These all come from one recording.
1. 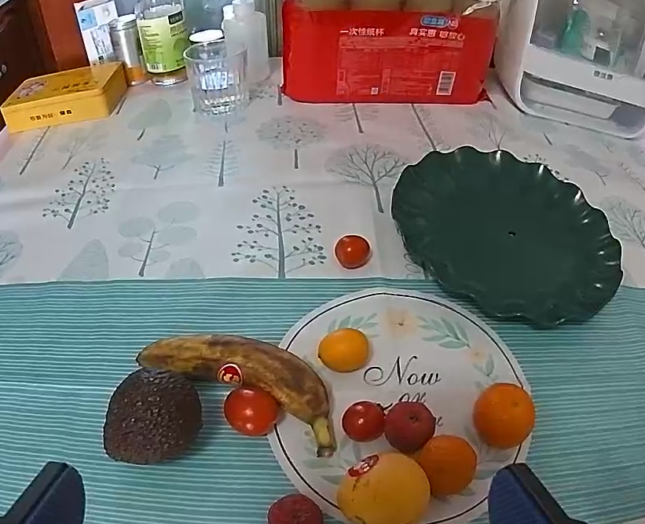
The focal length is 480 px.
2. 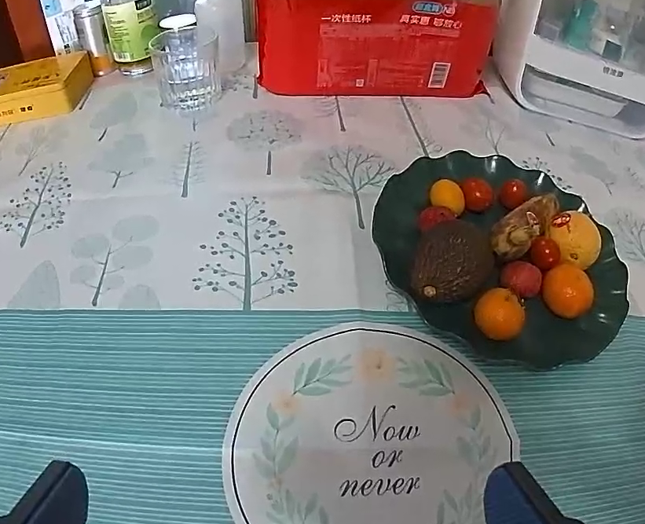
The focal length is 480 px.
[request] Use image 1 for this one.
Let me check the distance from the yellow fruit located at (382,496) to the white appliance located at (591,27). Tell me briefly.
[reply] Close to 65.4 cm.
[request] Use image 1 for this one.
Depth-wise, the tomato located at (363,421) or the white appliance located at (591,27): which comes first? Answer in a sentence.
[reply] The tomato is closer to the camera.
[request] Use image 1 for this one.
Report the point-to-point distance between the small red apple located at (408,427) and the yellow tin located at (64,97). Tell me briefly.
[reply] Around 61.8 cm.
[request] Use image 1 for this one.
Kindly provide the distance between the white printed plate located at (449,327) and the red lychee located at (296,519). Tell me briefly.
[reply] 20.3 cm
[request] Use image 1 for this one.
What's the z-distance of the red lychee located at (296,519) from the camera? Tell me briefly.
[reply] Somewhere near 25.2 cm.
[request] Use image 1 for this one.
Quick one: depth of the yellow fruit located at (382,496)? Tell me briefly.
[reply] 24.6 cm from the camera.
